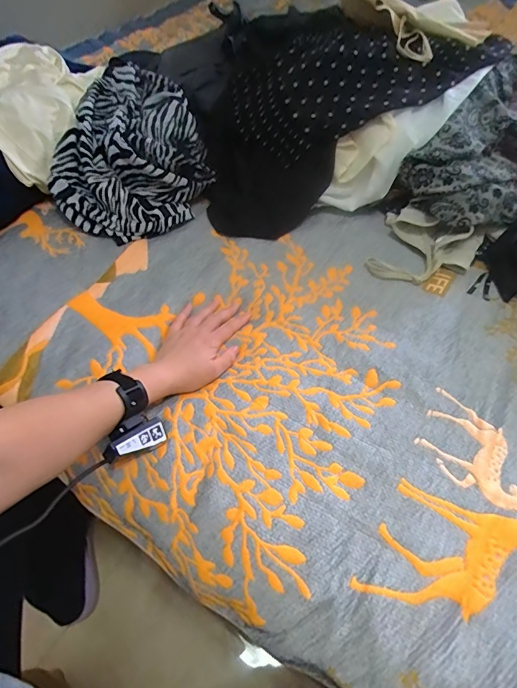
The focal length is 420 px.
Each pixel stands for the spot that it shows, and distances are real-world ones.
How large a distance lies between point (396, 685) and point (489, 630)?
109 mm

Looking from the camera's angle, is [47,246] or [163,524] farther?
[47,246]

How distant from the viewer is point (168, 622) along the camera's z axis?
2.737 feet

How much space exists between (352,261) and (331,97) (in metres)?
0.256

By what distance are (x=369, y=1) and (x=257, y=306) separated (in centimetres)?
51.6

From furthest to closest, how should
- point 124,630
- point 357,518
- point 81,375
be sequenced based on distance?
point 124,630, point 81,375, point 357,518

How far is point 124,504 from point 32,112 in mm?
594

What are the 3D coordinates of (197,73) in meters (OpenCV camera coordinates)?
(-0.106, -0.473, 0.726)

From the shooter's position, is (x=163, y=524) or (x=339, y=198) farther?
(x=339, y=198)

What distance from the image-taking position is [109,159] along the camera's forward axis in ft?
2.184

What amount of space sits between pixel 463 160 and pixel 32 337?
689 millimetres

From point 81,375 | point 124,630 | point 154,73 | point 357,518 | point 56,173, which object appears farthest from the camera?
point 124,630

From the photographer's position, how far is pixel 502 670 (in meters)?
0.398

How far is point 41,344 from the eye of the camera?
574 millimetres

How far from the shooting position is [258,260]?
68.1cm

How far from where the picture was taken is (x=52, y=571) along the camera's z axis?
0.748m

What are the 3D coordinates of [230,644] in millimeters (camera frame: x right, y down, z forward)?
(-53, 577, 800)

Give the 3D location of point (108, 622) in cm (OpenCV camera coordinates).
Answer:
(-30.1, 56.1, 83.7)

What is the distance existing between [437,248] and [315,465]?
41.1cm

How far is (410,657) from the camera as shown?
1.309 ft

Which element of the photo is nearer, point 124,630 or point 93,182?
point 93,182

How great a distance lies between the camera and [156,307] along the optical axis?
2.041ft

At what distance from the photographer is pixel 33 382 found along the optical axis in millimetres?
553
